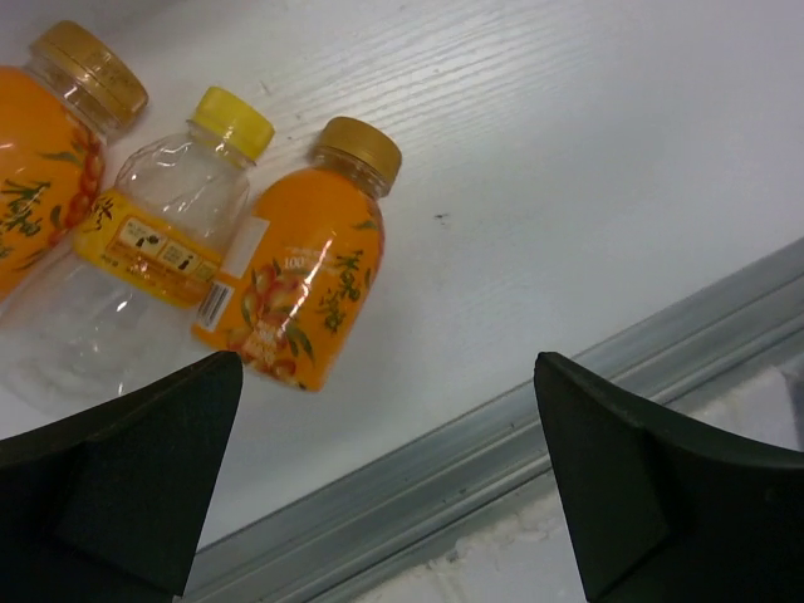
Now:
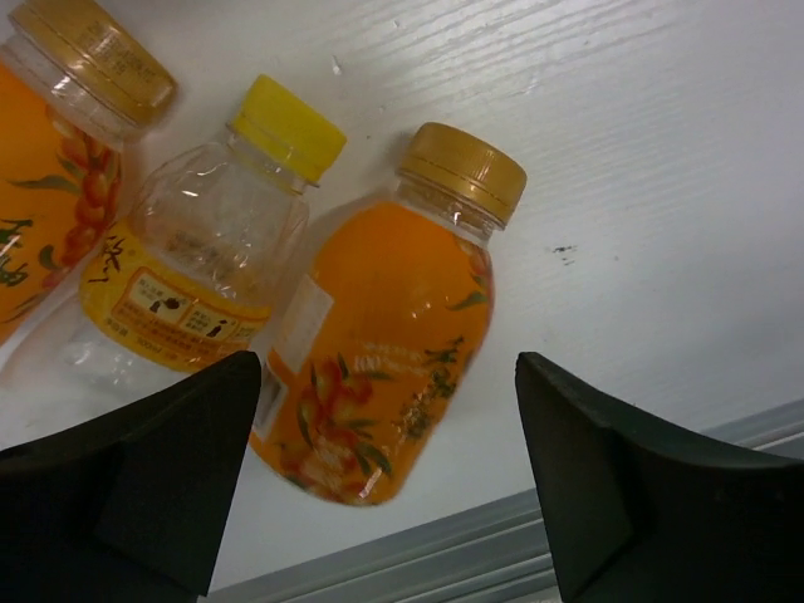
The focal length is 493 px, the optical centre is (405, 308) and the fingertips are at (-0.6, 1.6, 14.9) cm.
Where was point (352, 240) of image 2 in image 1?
[283, 190]
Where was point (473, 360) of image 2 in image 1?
[373, 279]
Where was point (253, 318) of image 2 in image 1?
[211, 259]
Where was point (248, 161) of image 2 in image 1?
[204, 144]
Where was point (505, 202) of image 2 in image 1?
[389, 166]
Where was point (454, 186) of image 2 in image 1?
[352, 155]
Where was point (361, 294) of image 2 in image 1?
[289, 218]
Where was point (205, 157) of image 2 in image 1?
[173, 141]
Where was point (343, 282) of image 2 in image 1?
[276, 211]
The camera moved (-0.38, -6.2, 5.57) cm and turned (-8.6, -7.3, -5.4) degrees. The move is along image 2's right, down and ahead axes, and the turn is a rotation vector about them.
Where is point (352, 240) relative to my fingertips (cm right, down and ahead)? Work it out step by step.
Same point in image 1: (283, 190)
Lens distortion: small
Without the rotation = (283, 190) rotated by (8.6, 7.3, 5.4) degrees = (359, 103)
Shift in y = 103 − 240 = -137 px
Pixels from centre = 103 − 308 = -205 px
Depth = (focal length × move down − pixels from centre × move ahead) / shift = (493 × (-6.2) − (-205) × 5.57) / (-137) = (-3056.6 − (-1141.85)) / (-137) = -1914.75 / (-137) = 14.0 cm
Right of the camera = (x − centre x) × depth / focal length = (352 − 405) × 14.0 / 493 = -1.5 cm
Down from the camera = (y − centre y) × depth / focal length = (240 − 308) × 14.0 / 493 = -1.9 cm
From the fingertips = (right, down, depth) − fingertips = (-1.5, -1.9, 14.0) − (-0.6, 1.6, 14.9) = (-0.9, -3.5, -0.9) cm
Between the fingers? no
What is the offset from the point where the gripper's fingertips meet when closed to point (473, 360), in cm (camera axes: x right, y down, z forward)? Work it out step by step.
Same point in image 1: (373, 279)
Lens distortion: small
Without the rotation = (373, 279) rotated by (8.6, 7.3, 5.4) degrees = (442, 204)
Shift in y = 204 − 360 = -156 px
Pixels from centre = 204 − 308 = -104 px
Depth = (focal length × move down − pixels from centre × move ahead) / shift = (493 × (-6.2) − (-104) × 5.57) / (-156) = (-3056.6 − (-579.28)) / (-156) = -2477.32 / (-156) = 15.9 cm
Right of the camera = (x − centre x) × depth / focal length = (473 − 405) × 15.9 / 493 = 2.2 cm
Down from the camera = (y − centre y) × depth / focal length = (360 − 308) × 15.9 / 493 = 1.7 cm
From the fingertips = (right, down, depth) − fingertips = (2.2, 1.7, 15.9) − (-0.6, 1.6, 14.9) = (2.8, 0.1, 1.0) cm
Between the fingers? maybe
